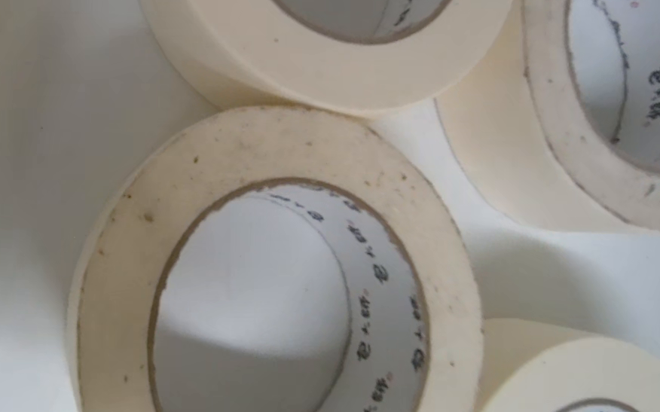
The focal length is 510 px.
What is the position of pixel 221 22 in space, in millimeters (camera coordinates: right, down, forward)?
(-28, -44, 129)

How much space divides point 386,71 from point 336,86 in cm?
1.6

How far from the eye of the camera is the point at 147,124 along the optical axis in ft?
0.497

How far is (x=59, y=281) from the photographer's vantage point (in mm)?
135

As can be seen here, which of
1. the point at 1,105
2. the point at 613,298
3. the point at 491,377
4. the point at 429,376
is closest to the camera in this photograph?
the point at 1,105

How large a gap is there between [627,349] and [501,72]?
3.62 inches

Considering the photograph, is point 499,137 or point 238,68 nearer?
point 238,68

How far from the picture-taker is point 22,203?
130mm

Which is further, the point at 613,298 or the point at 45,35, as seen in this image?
the point at 613,298

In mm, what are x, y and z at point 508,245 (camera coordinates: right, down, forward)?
(64, 14, 225)

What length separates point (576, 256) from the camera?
241 mm

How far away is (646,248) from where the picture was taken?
0.857ft

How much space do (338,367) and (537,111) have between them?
98 mm

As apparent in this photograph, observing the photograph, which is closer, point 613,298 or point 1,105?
point 1,105

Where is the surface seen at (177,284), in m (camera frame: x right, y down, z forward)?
(-0.048, 0.023, 0.155)

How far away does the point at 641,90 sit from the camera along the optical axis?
25.4 centimetres

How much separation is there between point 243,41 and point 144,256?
0.191ft

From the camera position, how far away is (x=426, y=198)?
0.519 feet

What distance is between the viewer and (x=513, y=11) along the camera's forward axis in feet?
0.592

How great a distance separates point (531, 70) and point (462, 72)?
0.025 m

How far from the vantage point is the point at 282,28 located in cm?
13.7

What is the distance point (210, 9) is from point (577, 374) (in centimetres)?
15.1

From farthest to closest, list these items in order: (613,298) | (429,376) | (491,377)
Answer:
(613,298), (491,377), (429,376)
